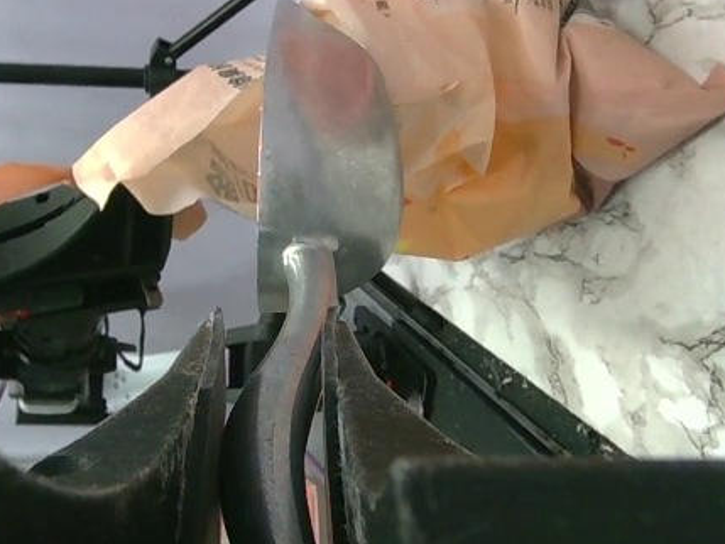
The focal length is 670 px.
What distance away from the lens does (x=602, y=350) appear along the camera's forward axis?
35.5cm

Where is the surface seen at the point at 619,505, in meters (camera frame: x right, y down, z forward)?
(0.012, 0.011, 0.034)

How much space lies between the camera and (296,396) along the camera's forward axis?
12.1 cm

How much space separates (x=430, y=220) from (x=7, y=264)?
21.8cm

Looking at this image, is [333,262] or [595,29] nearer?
[333,262]

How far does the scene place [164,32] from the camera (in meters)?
0.761

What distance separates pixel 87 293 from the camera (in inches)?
14.12

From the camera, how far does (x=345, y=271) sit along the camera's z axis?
17.8 centimetres

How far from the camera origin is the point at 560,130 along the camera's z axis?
0.302 metres

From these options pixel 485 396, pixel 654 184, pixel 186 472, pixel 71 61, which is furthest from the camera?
pixel 71 61

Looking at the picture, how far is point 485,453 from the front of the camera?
0.467 metres

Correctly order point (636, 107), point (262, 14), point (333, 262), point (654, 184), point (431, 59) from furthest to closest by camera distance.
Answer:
point (262, 14), point (654, 184), point (636, 107), point (431, 59), point (333, 262)

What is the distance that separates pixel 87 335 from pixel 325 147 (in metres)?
0.289

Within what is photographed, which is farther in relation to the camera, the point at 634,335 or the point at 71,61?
the point at 71,61

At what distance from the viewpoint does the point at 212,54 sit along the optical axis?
785 millimetres

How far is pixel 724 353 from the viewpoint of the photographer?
0.927 ft

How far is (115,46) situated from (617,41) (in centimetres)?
62.5

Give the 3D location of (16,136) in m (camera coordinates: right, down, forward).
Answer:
(-0.412, -0.161, 0.749)

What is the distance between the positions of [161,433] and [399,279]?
1.792 ft

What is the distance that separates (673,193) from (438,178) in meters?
0.106

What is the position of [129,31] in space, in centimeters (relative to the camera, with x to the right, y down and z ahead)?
(-27.5, -28.4, 74.8)

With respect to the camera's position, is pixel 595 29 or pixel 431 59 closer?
pixel 431 59

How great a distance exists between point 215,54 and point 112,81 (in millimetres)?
245
